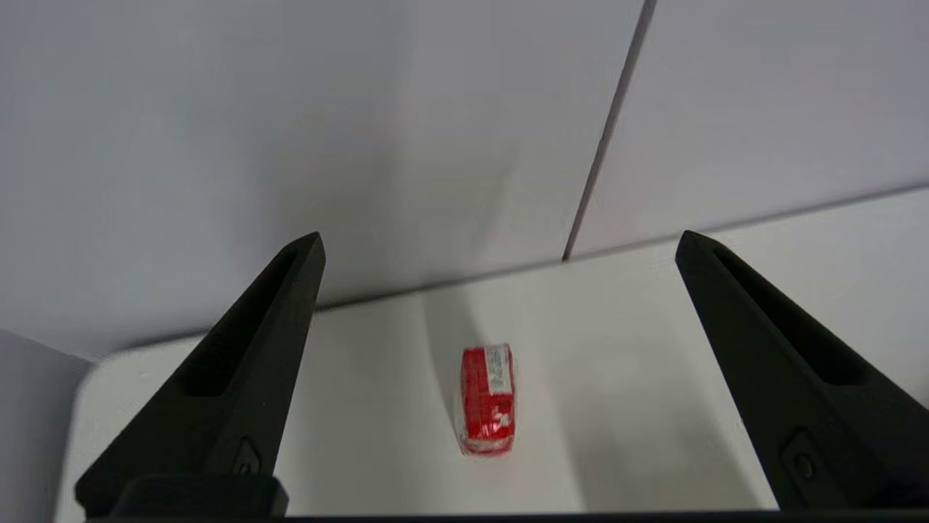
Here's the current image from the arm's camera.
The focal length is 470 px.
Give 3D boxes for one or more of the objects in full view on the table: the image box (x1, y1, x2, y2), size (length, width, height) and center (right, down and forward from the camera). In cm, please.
- red snack package: [459, 344, 515, 456]; [5.1, 2.8, 9.4]; [1.3, 9.0, 28.1] cm

